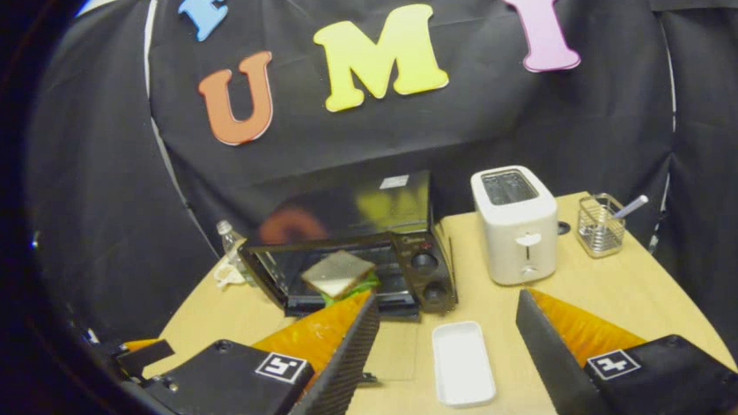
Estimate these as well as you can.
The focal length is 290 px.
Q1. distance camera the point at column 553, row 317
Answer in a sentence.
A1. The point at column 553, row 317 has a depth from the camera of 93 mm.

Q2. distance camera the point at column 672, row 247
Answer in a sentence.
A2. The point at column 672, row 247 has a depth from the camera of 552 mm.

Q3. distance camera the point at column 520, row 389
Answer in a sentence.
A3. The point at column 520, row 389 has a depth from the camera of 263 mm.

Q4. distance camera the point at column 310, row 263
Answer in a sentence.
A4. The point at column 310, row 263 has a depth from the camera of 589 mm.

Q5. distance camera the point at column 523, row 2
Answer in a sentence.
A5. The point at column 523, row 2 has a depth from the camera of 482 mm.

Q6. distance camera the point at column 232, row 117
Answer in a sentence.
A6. The point at column 232, row 117 has a depth from the camera of 891 mm.

